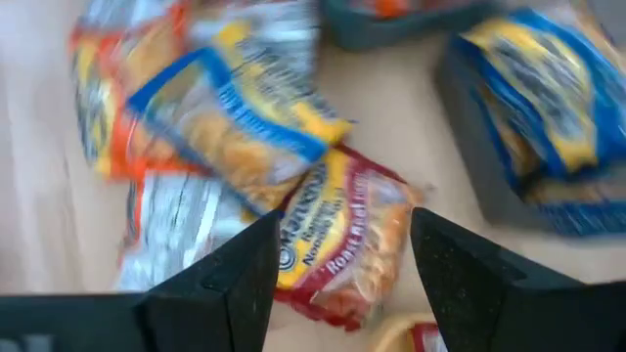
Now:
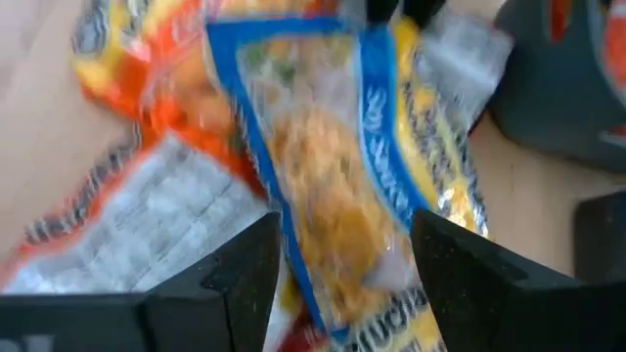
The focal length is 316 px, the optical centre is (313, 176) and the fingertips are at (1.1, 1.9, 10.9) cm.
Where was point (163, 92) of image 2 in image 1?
[134, 154]
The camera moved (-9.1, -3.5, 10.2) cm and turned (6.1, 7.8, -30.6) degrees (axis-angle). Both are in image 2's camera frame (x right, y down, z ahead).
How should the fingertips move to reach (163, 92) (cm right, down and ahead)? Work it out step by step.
Match in image 1: (134, 154)
Lens distortion: small
Corrected for the turn = (134, 154) rotated by (-6.1, -7.8, 30.6) degrees = (109, 80)
Shift in x = 109 - 163 = -54 px
Pixels from centre = 109 - 313 = -204 px
Depth = (focal length × move right - pixels from centre × move ahead) / shift = (316 × (-9.1) - (-204) × 10.2) / (-54) = (-2875.6 - (-2080.8)) / (-54) = -794.8 / (-54) = 14.7 cm
Right of the camera = (x - centre x) × depth / focal length = (163 - 313) × 14.7 / 316 = -7.0 cm
Down from the camera = (y - centre y) × depth / focal length = (92 - 176) × 14.7 / 316 = -3.9 cm
From the fingertips = (right, down, depth) - fingertips = (-7.0, -3.9, 14.7) - (1.1, 1.9, 10.9) = (-8.1, -5.8, 3.8) cm
Between the fingers? no
